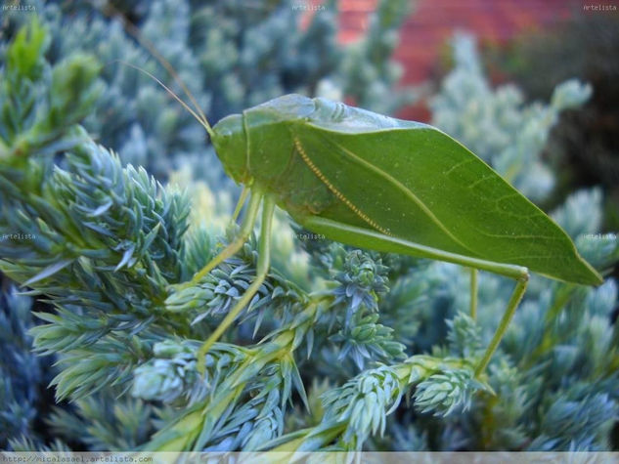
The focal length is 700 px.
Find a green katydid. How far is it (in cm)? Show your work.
Pixel: (379, 196)
Edge pixels: (145, 71), (598, 274)
Span in the image = sqrt((598 - 145)^2 + (274 - 71)^2) = 496 px
Real span ≈ 6.3 cm
Distance = focal length * real span / span in the image = 700 * 6.3 / 496 = 8.9 cm
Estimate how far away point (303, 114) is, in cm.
8.8
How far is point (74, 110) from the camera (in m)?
0.062
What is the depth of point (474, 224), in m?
0.089
